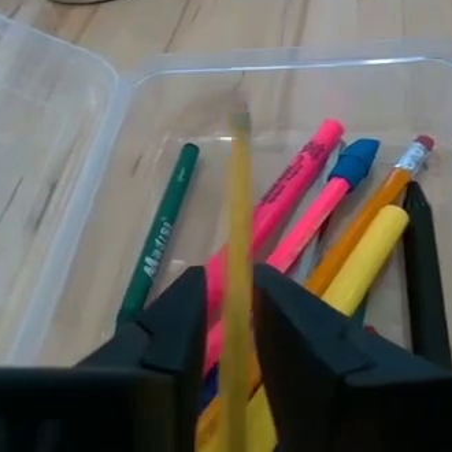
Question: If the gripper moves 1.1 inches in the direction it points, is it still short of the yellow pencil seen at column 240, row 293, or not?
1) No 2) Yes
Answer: 1

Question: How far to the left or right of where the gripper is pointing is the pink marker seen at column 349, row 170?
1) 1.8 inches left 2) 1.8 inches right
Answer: 2

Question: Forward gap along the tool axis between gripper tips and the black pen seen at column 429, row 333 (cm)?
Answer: 1.1 centimeters

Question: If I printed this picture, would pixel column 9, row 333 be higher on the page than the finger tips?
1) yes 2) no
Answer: 2

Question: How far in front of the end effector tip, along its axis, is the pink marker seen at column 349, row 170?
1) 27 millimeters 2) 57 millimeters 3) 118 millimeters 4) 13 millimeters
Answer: 2

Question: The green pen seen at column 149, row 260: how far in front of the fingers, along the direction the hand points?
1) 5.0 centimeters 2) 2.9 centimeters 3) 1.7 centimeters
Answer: 1

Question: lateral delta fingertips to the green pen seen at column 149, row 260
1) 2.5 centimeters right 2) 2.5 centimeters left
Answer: 2

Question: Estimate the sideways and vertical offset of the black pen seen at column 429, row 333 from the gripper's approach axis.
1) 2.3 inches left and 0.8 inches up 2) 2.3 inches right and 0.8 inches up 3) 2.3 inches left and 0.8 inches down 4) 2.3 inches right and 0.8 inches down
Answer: 4

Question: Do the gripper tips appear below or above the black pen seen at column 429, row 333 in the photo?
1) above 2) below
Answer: 1

